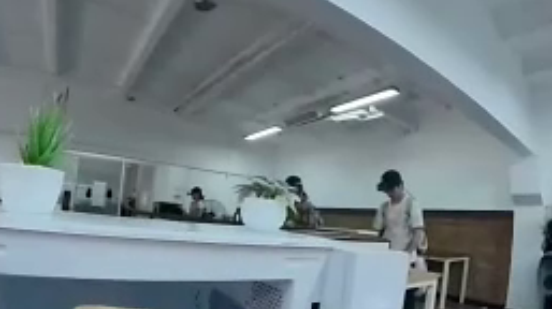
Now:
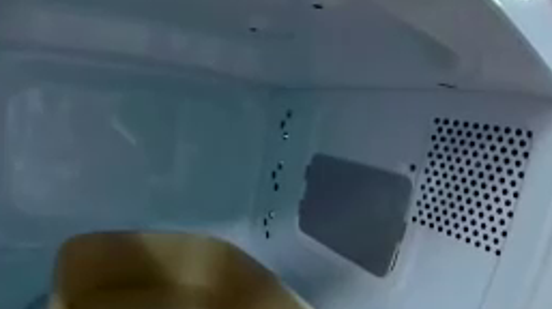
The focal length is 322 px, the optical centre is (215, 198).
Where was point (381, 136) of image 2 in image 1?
[236, 284]
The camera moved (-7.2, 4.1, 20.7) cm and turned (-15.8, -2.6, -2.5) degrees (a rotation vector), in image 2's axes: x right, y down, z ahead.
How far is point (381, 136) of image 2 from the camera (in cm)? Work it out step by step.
Same point in image 1: (236, 284)
Lens distortion: too large to triangulate
Depth by eye ~ 20.7 cm
